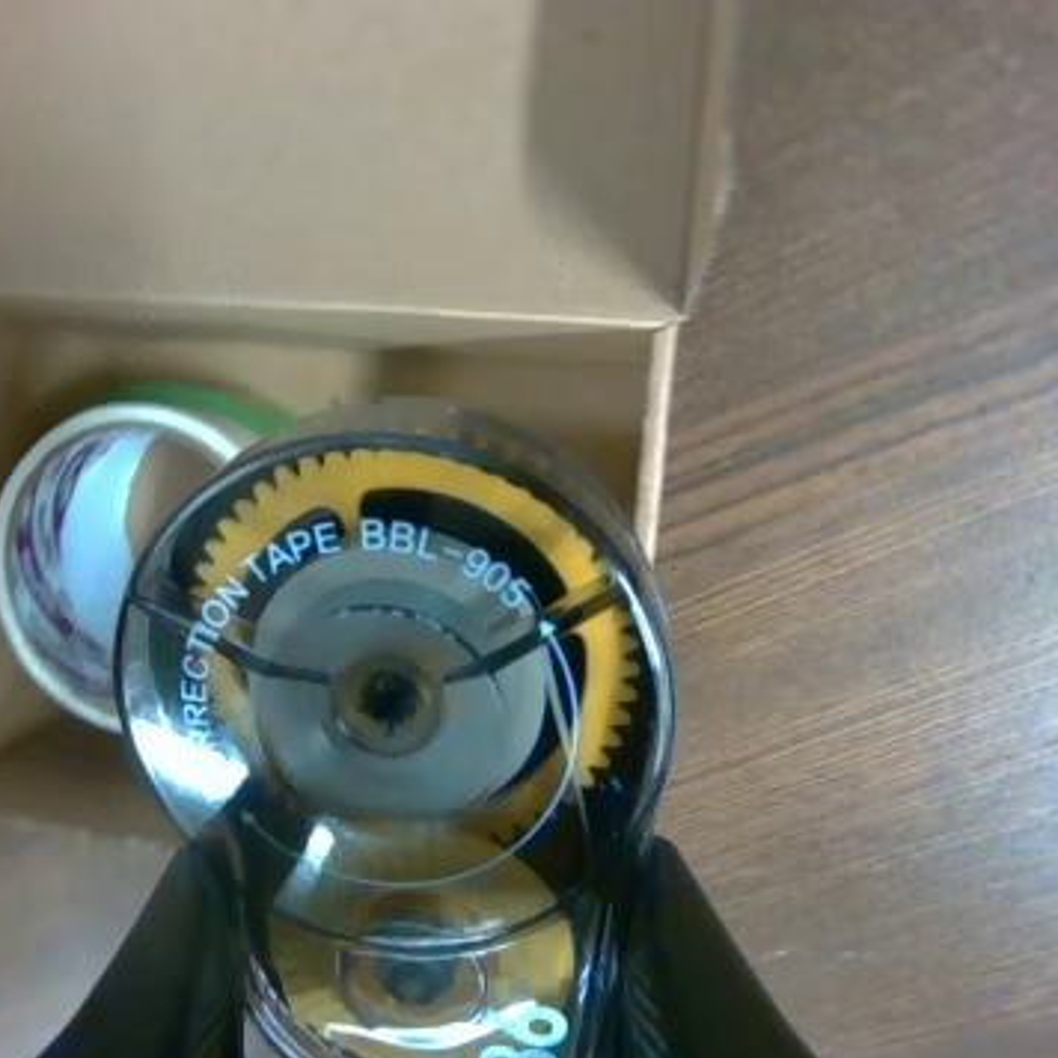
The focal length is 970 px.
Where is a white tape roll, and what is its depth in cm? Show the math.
Location: (60, 521)
Edges: (31, 675), (155, 405)
Apparent size = sqrt((155 - 31)^2 + (675 - 405)^2) = 297 px
Real size: about 8.4 cm
Distance = focal length * real size / apparent size = 970 * 8.4 / 297 = 27.4 cm
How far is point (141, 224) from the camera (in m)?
0.23
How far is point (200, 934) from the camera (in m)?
0.07
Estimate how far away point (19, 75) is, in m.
0.25
